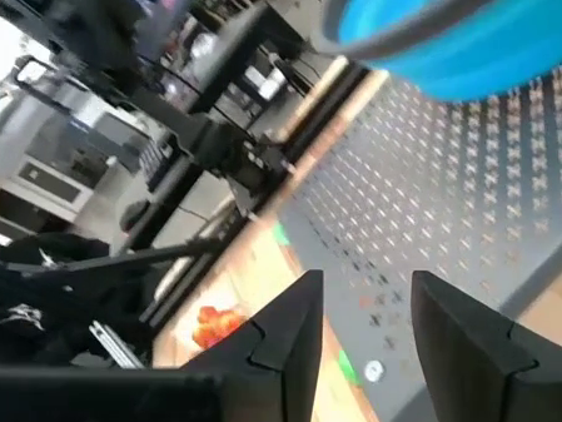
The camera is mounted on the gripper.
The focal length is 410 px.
From the camera, how far is the point at x=272, y=222? Tell me briefly. Answer: The depth of the point at x=272, y=222 is 67 centimetres.
How far off is the point at x=230, y=267 from whoever took this picture? Use a full sentence. Answer: Relative to the camera, the point at x=230, y=267 sits at a depth of 70 centimetres.
Please compute the straight-line distance between the point at x=230, y=267 and the point at x=63, y=16. Use a full sentence. Answer: The distance of the point at x=230, y=267 from the point at x=63, y=16 is about 42 centimetres.
What distance separates the point at x=533, y=228 from the camera? Use a full sentence. Answer: The z-distance from the camera to the point at x=533, y=228 is 15 centimetres.
Camera distance of the point at x=63, y=16? Use a full sentence. Answer: The distance from the camera to the point at x=63, y=16 comes out to 40 centimetres.
Determine whether the point at x=85, y=203 is positioned at a distance of less than 1000 centimetres from the camera. (Y/N) Answer: Y.
Quick one: the point at x=225, y=248 or the point at x=421, y=259, which is farther out from the camera? Use a full sentence. Answer: As for the point at x=421, y=259 and the point at x=225, y=248, the farther away is the point at x=225, y=248.
Estimate the true distance between the point at x=272, y=222 and the point at x=225, y=248. Use a full sentence. Answer: The point at x=272, y=222 and the point at x=225, y=248 are 13 centimetres apart.
